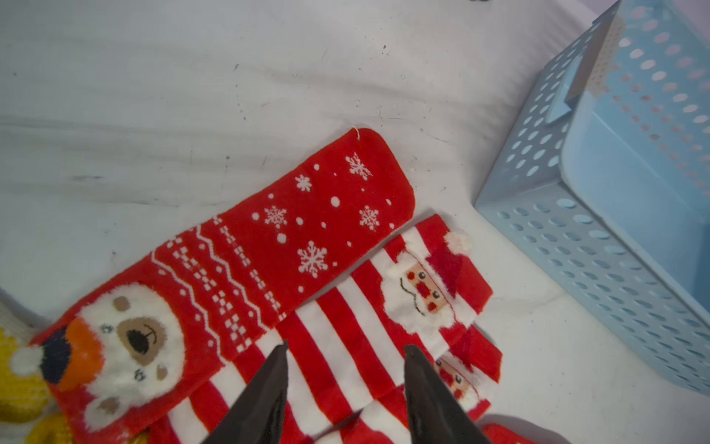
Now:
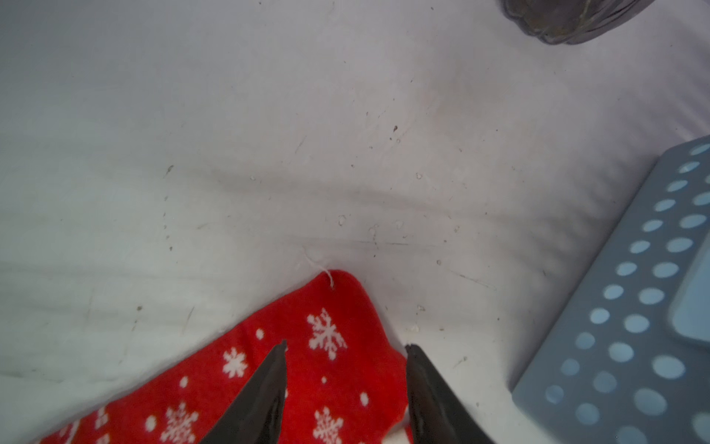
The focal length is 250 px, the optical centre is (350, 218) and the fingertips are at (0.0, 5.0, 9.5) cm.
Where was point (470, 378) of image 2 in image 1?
[449, 199]
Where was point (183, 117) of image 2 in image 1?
[241, 33]
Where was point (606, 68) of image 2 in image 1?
[506, 17]
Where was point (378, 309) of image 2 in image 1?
[392, 150]
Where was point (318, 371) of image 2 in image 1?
[358, 186]
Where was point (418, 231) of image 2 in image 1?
[407, 111]
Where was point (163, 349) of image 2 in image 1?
[248, 184]
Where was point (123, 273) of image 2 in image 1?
[212, 134]
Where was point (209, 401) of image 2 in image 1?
[291, 202]
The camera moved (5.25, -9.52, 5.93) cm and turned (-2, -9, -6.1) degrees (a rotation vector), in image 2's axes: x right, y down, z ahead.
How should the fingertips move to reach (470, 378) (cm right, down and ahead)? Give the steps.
Same point in image 1: (449, 199)
Lens distortion: small
With the camera's turn undone = (449, 199) rotated by (2, 9, 6.1) degrees = (500, 202)
Disparity in y = 202 - 378 = -176 px
Pixels from centre = 202 - 218 = -16 px
Depth = (focal length × move down - pixels from centre × move ahead) / disparity = (250 × (-9.52) - (-16) × 5.93) / (-176) = (-2380 - (-94.88)) / (-176) = -2285.12 / (-176) = 13.0 cm
Right of the camera ≈ 6.3 cm
Down from the camera ≈ 7.8 cm
Offset = (right, down, depth) - fingertips = (6.3, 7.8, 13.0) - (0.0, 5.0, 9.5) = (6.3, 2.8, 3.5) cm
Would the fingertips close on that exact spot? no
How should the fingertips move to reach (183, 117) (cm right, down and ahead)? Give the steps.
Same point in image 1: (241, 33)
Lens distortion: small
With the camera's turn undone = (241, 33) rotated by (2, 9, 6.1) degrees = (303, 20)
Disparity in x = 303 - 183 = 120 px
Pixels from centre = 303 - 350 = -47 px
Depth = (focal length × move right - pixels from centre × move ahead) / disparity = (250 × 5.25 - (-47) × 5.93) / 120 = (1312.5 - (-278.71)) / 120 = 1591.21 / 120 = 13.3 cm
Right of the camera ≈ -8.9 cm
Down from the camera ≈ -5.0 cm
Offset = (right, down, depth) - fingertips = (-8.9, -5.0, 13.3) - (0.0, 5.0, 9.5) = (-8.9, -10.0, 3.8) cm
Would the fingertips close on that exact spot? no
